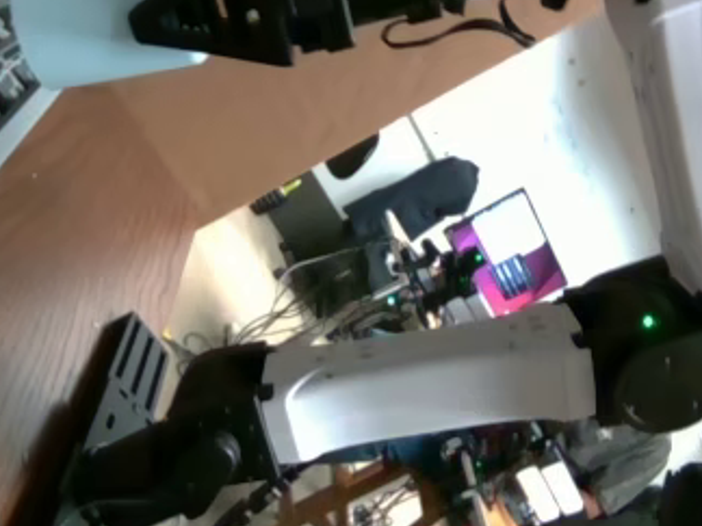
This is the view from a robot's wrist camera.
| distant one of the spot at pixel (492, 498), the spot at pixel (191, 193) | the spot at pixel (492, 498) |
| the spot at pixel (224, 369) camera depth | 453 millimeters |
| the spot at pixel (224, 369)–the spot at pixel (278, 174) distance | 548 millimeters |
